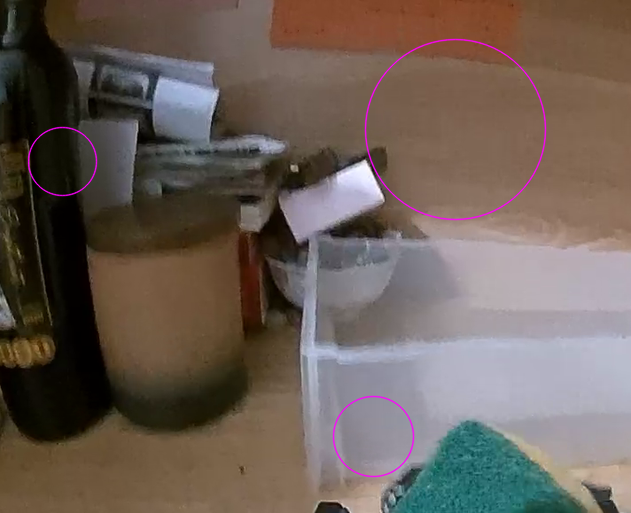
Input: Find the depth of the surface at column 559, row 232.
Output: Roughly 472 mm.
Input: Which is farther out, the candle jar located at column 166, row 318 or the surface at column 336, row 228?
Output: That would be the surface at column 336, row 228.
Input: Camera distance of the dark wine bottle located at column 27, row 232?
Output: I'd say 246 mm.
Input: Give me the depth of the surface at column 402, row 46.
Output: That's 428 mm.
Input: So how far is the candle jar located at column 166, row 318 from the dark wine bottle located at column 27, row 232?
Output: About 87 mm.
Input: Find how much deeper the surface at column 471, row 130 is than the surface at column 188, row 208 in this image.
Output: My estimate is 152 mm.
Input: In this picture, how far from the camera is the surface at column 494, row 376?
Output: The surface at column 494, row 376 sits about 222 mm away.
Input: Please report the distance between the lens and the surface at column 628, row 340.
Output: About 215 mm.
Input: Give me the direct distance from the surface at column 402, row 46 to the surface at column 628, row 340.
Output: Estimated: 310 mm.
